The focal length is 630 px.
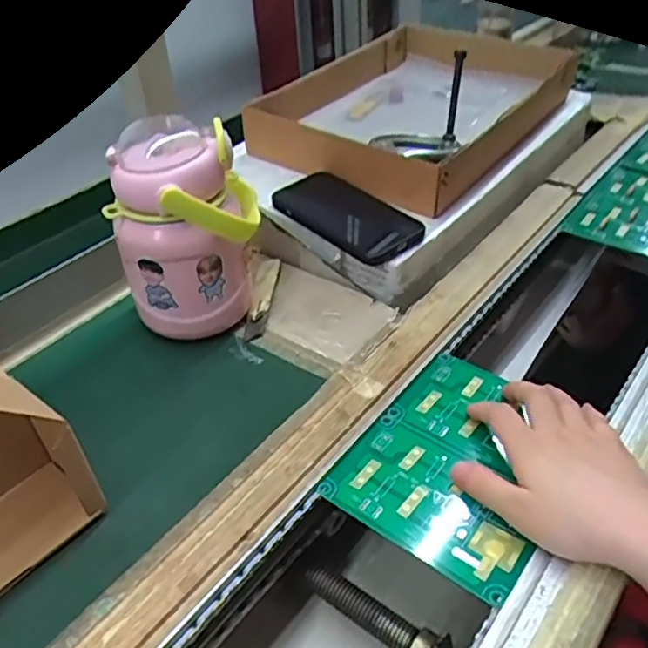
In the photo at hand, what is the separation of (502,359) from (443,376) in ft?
1.07

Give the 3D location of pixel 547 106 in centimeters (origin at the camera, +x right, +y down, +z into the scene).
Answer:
(26.3, -25.6, 74.7)

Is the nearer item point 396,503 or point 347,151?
point 396,503

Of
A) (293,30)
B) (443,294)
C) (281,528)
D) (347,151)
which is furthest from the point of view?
(293,30)

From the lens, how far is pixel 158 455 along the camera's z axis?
0.45 m

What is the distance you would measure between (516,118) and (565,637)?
0.54 m

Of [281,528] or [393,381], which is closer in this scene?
[281,528]

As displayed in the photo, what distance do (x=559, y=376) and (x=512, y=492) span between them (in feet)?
3.63

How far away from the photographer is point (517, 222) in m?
0.64

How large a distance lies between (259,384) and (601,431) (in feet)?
0.80

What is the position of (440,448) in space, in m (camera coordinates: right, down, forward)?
(0.082, 0.088, 0.448)

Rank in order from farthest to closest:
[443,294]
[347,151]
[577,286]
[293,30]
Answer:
[293,30], [577,286], [347,151], [443,294]

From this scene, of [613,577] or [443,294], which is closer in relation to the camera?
[613,577]

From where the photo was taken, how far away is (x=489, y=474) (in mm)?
399

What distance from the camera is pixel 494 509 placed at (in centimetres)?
39.8

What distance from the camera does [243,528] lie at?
40.0cm

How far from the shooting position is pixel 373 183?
61.8cm

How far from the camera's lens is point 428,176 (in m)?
0.58

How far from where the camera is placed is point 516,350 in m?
0.77

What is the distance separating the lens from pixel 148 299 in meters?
0.51

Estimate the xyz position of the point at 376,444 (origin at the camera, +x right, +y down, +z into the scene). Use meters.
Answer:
(0.038, 0.086, 0.454)

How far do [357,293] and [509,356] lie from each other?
0.30 metres

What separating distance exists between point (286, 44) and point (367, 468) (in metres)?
2.05
